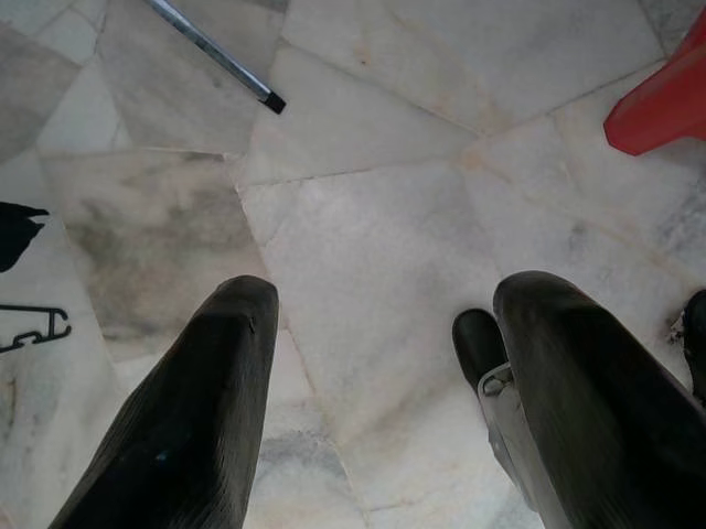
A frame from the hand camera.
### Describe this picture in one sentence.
Two dark gripper fingers reach over a pale, marble-like tiled floor, with a metal tube, a red object and some black items around the edges.

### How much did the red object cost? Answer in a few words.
Can't tell from the photo.

### What depth does the camera see the floor near (364, 220) at, in centimeters?
about 66.2 cm

### Is the point at (3, 410) or the point at (469, 108) the nearer one?
the point at (469, 108)

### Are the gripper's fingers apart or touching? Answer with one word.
Apart

